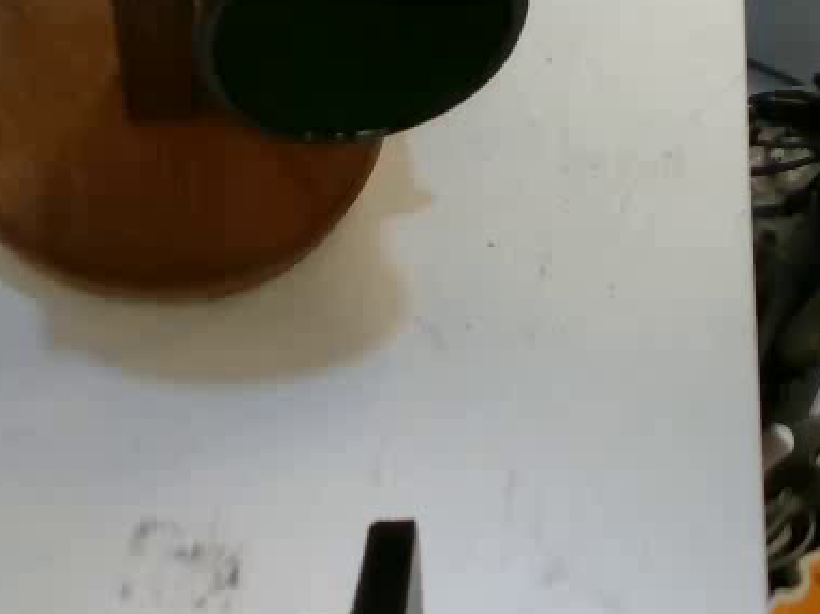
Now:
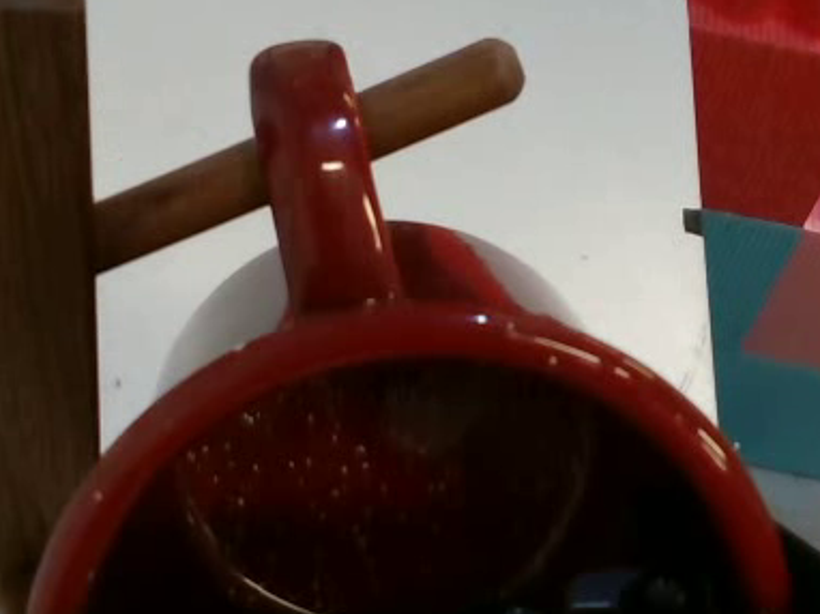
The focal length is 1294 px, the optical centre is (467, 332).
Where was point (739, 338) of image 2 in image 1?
out of view
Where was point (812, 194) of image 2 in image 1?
out of view
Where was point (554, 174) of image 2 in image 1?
out of view
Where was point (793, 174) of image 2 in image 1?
out of view
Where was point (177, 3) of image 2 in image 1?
out of view
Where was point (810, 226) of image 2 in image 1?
out of view
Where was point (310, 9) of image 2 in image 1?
out of view
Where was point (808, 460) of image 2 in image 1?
out of view
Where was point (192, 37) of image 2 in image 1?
out of view
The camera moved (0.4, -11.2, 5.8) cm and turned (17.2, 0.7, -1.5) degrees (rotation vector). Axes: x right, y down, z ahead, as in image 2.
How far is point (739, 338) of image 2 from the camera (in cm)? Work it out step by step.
Same point in image 1: out of view, so can't triangulate
Estimated depth ≈ 102.0 cm
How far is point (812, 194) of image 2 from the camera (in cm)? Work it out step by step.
Same point in image 1: out of view, so can't triangulate
Estimated depth ≈ 88.7 cm
